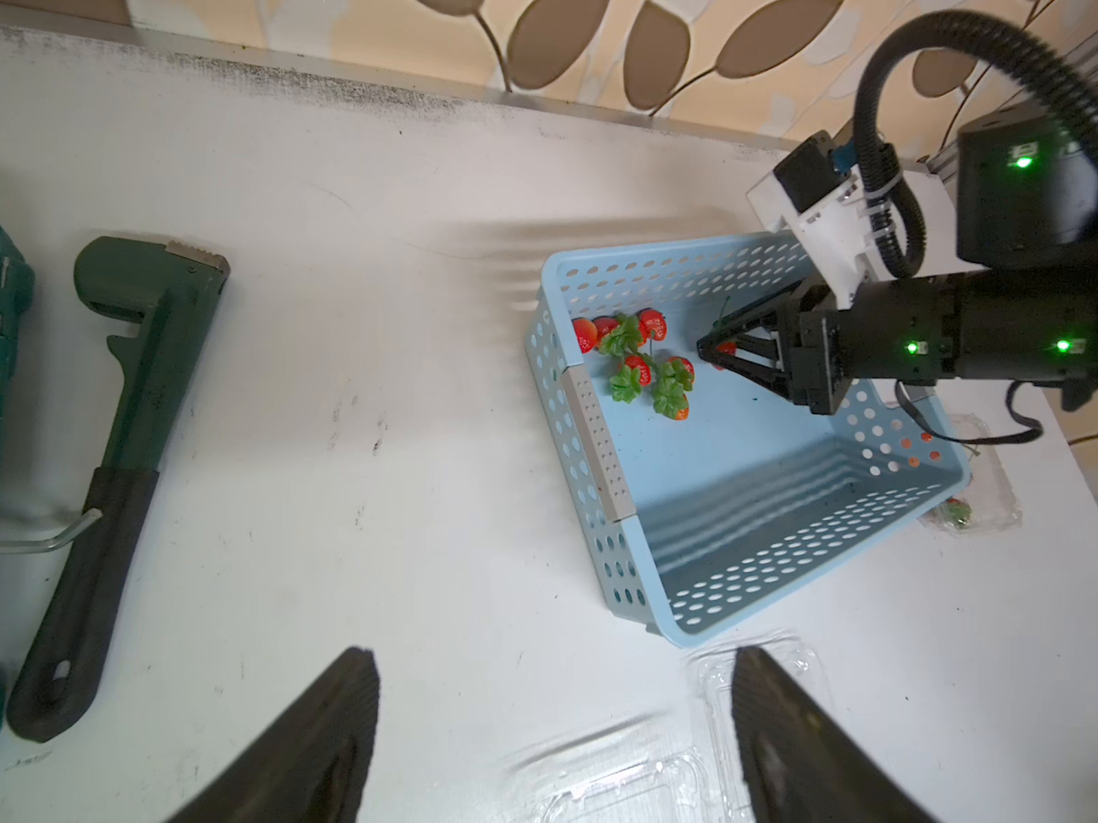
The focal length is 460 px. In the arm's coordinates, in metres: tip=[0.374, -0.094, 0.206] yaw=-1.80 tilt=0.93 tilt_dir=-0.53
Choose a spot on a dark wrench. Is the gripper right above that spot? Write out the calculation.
Dark wrench: at (112, 463)
Where the gripper would land: (432, 635)
Error right in the picture: about -0.160 m
Error up in the picture: about 0.075 m
Picture right, in the arm's axes = (cos(yaw), sin(yaw)) = (cos(-1.80), sin(-1.80)) = (-0.227, -0.974)
Picture up, in the arm's axes = (-sin(yaw), cos(yaw)) = (0.974, -0.227)
Move = error right * picture right + error up * picture up = -0.160 * (-0.227, -0.974) + 0.075 * (0.974, -0.227) = (0.109, 0.139) m
Target = tip + move = (0.374, -0.094) + (0.109, 0.139) = (0.483, 0.045) m
Distance to move = sqrt(0.109^2 + 0.139^2) = 0.177 m
Lined up (within 0.02 m)? 0.177 >= 0.02, so no
